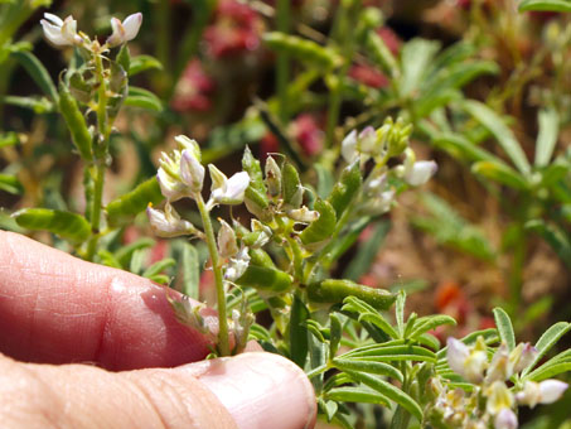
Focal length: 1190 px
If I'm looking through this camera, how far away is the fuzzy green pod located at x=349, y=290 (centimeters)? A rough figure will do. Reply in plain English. The fuzzy green pod located at x=349, y=290 sits 18 centimeters from the camera.
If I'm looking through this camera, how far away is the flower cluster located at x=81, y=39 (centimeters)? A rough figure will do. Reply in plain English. The flower cluster located at x=81, y=39 sits 18 centimeters from the camera.
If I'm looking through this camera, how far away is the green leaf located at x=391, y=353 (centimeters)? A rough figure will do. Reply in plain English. The green leaf located at x=391, y=353 sits 18 centimeters from the camera.
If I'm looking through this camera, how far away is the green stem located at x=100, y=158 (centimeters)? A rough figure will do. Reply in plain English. The green stem located at x=100, y=158 sits 19 centimeters from the camera.
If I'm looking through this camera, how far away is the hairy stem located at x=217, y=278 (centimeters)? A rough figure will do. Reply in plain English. The hairy stem located at x=217, y=278 sits 17 centimeters from the camera.
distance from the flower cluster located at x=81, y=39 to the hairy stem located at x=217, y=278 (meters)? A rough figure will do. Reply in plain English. distance from the flower cluster located at x=81, y=39 to the hairy stem located at x=217, y=278 is roughly 0.04 meters
